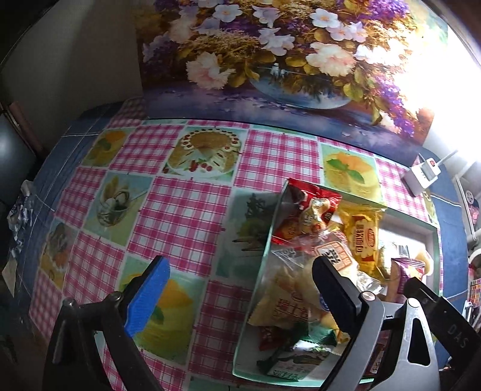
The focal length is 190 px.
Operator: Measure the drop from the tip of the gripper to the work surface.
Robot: 8.1 cm
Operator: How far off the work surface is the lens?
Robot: 21.3 cm
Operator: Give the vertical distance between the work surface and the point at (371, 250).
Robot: 5.0 cm
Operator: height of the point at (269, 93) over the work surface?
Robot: 6.1 cm
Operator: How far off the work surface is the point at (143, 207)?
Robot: 0.0 cm
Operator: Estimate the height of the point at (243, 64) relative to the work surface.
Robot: 10.6 cm
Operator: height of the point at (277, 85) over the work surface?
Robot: 7.6 cm
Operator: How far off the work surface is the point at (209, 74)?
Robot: 8.9 cm
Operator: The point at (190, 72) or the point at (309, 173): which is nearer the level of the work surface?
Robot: The point at (309, 173)
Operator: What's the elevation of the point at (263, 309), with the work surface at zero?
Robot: 2.8 cm
